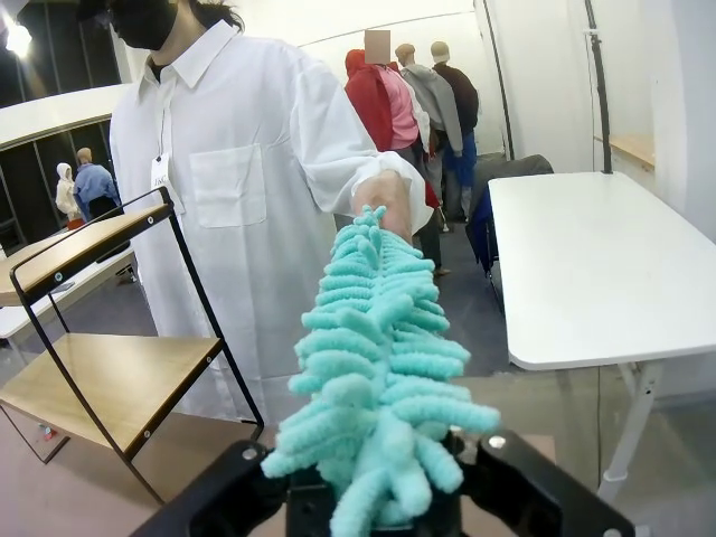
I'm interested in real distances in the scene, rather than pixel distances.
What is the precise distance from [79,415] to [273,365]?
379 mm

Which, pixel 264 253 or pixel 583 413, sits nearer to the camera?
pixel 264 253

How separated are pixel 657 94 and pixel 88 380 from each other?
5.802 feet

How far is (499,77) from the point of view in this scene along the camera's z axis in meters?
3.020

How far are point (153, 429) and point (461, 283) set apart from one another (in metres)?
2.236

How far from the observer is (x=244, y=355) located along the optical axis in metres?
0.713

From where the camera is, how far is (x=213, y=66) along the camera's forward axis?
566 millimetres

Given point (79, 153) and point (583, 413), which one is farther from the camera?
point (79, 153)

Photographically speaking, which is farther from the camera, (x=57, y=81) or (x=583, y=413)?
(x=57, y=81)

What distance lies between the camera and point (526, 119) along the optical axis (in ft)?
10.197

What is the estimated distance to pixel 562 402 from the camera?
1.402 m

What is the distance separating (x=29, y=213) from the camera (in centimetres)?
468.6

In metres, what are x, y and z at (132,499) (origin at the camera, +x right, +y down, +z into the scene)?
(-0.319, 0.312, 0.446)

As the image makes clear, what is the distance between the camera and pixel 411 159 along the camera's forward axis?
2237mm

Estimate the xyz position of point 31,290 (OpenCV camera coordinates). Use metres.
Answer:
(-0.258, 0.009, 0.245)

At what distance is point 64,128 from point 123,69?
1467 mm

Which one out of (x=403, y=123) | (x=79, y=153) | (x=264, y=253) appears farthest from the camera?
(x=79, y=153)

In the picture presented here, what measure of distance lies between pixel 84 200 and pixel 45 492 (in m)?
4.184

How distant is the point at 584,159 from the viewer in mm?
3113

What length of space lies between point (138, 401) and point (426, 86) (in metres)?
2.947

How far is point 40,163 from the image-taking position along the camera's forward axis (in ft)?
15.660

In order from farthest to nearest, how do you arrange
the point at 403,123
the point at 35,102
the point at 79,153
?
the point at 35,102 > the point at 79,153 > the point at 403,123

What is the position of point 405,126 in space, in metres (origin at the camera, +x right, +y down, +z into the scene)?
(0.265, -0.856, 2.162)
